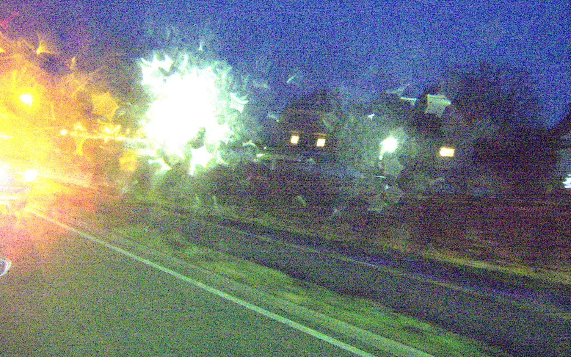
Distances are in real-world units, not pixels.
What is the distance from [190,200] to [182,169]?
1.59m

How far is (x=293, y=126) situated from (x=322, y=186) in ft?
93.8

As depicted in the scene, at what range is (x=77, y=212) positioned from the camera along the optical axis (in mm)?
7728

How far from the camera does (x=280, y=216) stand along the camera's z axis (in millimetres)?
12575

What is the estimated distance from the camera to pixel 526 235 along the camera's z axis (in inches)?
405

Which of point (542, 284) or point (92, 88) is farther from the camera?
point (92, 88)

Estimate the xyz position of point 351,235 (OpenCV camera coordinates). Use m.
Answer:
(2.60, 1.89, 11.74)

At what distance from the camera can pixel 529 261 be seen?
1011 cm

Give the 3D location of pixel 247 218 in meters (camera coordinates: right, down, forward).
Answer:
(-1.74, 1.35, 12.95)

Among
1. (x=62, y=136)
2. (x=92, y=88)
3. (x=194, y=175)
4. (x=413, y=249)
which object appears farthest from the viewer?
(x=92, y=88)

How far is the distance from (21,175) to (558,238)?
1552cm

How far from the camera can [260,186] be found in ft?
42.8

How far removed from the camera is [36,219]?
265 inches

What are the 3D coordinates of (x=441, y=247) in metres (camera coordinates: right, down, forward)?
(5.74, 2.17, 10.91)

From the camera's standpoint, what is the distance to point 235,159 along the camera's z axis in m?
16.2

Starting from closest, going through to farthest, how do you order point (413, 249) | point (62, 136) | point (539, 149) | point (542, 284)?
point (542, 284), point (413, 249), point (62, 136), point (539, 149)

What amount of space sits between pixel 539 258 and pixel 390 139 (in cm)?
3314

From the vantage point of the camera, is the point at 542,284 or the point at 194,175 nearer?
the point at 542,284

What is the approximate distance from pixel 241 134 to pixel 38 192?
33.9ft

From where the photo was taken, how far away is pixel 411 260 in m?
9.78

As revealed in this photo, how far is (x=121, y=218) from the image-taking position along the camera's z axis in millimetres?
7352

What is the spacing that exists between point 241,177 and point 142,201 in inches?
206

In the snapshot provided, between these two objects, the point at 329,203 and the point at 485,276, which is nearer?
the point at 485,276
